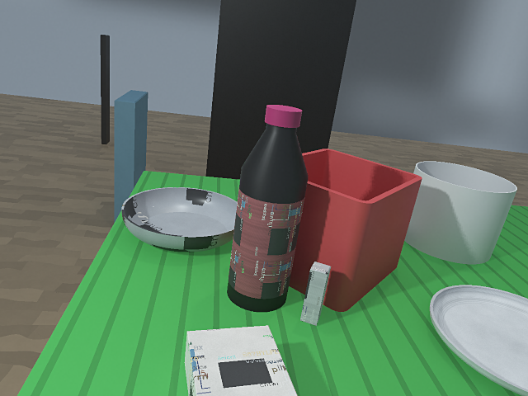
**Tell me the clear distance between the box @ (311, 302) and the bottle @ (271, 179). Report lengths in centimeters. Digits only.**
2.1

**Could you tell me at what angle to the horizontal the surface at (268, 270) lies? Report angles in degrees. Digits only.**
90

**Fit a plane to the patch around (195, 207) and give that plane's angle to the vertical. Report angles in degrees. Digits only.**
50

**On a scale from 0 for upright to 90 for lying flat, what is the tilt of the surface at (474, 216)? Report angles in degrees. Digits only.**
0

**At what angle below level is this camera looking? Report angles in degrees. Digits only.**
21

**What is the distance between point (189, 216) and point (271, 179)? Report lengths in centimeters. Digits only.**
23.9

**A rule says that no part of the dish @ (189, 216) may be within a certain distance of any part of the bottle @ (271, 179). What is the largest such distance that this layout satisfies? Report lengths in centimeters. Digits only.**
4.3

